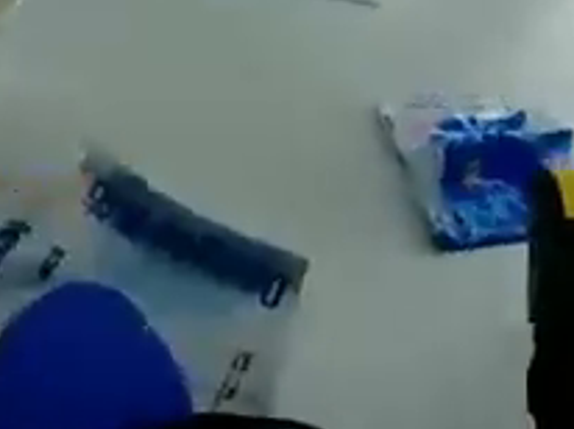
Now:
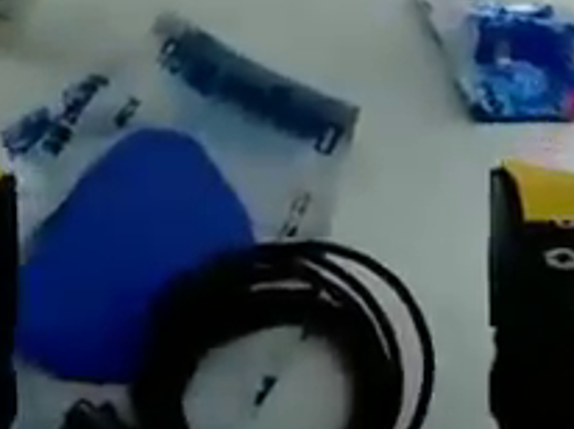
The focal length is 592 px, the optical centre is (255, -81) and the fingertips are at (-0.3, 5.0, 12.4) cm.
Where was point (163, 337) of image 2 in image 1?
out of view
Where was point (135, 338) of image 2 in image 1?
out of view
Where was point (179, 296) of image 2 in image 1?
out of view
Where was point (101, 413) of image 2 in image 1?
out of view
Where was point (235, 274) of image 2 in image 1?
out of view
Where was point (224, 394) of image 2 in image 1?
out of view
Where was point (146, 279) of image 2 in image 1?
out of view
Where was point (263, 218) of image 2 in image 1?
[200, 379]
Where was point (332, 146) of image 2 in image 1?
[279, 298]
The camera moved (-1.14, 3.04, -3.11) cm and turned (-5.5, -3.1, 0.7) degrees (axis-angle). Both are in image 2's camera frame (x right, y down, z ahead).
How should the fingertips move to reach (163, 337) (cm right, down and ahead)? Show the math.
Match in image 1: out of view, so can't triangulate
Estimated depth: about 15.8 cm
Right of the camera: about -3.0 cm
Down from the camera: about 13.8 cm
From the fingertips = (right, down, depth) - fingertips = (-3.0, 13.8, 15.8) - (-0.3, 5.0, 12.4) = (-2.7, 8.8, 3.4) cm
Is that point where the fingertips would close? no
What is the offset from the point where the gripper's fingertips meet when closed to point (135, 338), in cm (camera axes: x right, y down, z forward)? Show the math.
Match in image 1: out of view, so can't triangulate
Estimated depth: about 15.6 cm
Right of the camera: about -4.0 cm
Down from the camera: about 13.8 cm
From the fingertips = (right, down, depth) - fingertips = (-4.0, 13.8, 15.6) - (-0.3, 5.0, 12.4) = (-3.7, 8.8, 3.2) cm
Is that point where the fingertips would close? no
